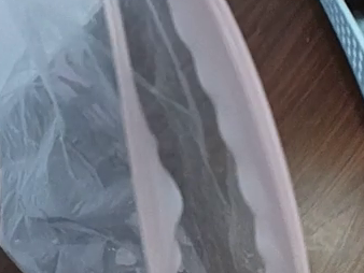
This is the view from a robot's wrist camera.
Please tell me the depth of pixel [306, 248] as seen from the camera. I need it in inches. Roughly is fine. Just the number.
11
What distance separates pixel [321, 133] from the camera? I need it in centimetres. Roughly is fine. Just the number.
32
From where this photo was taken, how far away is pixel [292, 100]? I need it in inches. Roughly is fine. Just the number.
13
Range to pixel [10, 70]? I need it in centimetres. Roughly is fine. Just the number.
49
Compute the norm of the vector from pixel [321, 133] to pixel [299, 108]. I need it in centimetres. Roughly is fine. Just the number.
3
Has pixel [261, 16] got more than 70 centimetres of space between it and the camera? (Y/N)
N
